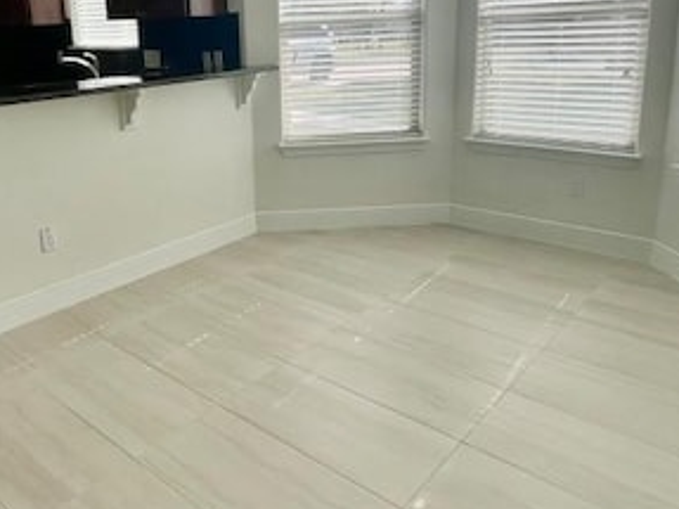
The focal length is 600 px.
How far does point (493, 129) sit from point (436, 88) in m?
0.42

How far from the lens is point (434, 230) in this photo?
3.92 meters

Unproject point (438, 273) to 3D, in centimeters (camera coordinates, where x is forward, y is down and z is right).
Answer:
(332, 6, 49)

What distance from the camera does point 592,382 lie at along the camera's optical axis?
8.07ft

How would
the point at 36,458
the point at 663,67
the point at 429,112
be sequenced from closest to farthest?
1. the point at 36,458
2. the point at 663,67
3. the point at 429,112

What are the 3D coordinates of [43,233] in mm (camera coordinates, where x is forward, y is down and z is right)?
(2667, -112, -1404)

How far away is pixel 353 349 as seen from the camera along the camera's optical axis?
8.56 feet

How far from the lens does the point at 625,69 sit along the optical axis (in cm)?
322

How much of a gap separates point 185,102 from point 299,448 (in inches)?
77.8

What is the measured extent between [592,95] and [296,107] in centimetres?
164

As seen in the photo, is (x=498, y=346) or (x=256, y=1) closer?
(x=498, y=346)

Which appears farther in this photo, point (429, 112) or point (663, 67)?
point (429, 112)

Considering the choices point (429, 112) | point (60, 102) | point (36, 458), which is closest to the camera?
point (36, 458)

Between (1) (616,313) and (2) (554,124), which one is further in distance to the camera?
(2) (554,124)

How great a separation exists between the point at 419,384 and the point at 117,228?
66.4 inches

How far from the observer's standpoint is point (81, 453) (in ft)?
6.48

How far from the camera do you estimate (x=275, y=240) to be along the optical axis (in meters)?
3.75

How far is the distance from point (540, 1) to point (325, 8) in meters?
1.20

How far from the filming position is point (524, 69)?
3488 millimetres

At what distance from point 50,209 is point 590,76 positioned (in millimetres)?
2875

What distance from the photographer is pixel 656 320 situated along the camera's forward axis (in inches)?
114

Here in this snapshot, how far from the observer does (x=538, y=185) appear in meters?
3.66

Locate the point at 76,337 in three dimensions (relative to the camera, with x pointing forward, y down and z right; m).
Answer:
(2.62, 0.35, -1.19)
